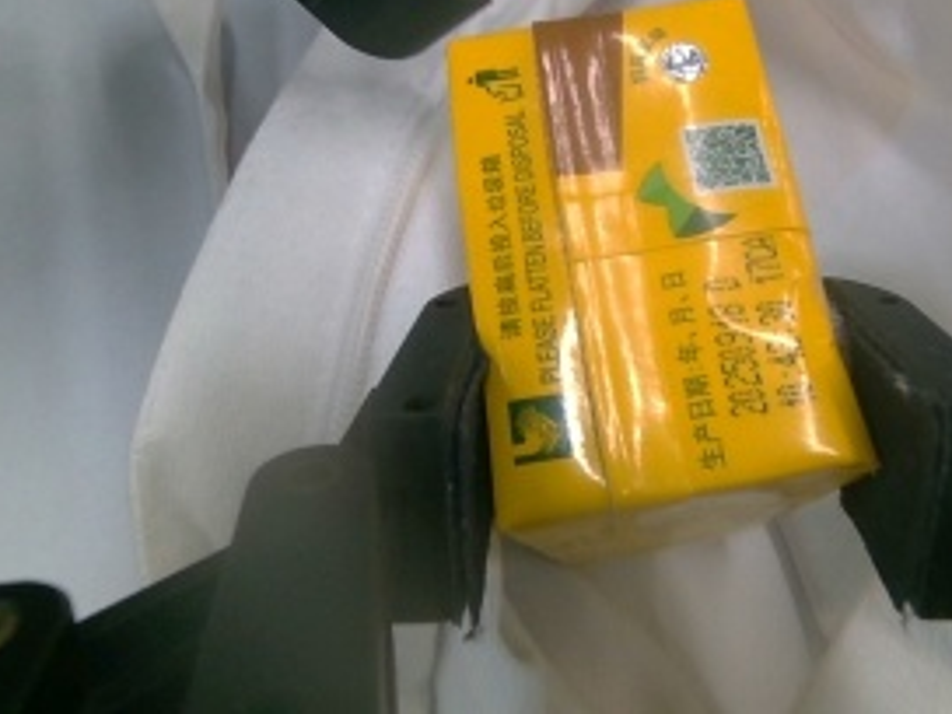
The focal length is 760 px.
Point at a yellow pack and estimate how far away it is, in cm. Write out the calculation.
Pixel: (677, 425)
Edges: (473, 310), (805, 241)
Span in the image = √((805 − 473)² + (310 − 241)²) = 339 px
Actual span ≈ 3.5 cm
Depth = focal length × actual span / span in the image = 760 × 3.5 / 339 = 7.8 cm
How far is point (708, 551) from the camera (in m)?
0.18
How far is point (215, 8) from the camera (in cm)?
24.1
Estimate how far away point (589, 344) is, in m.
0.07
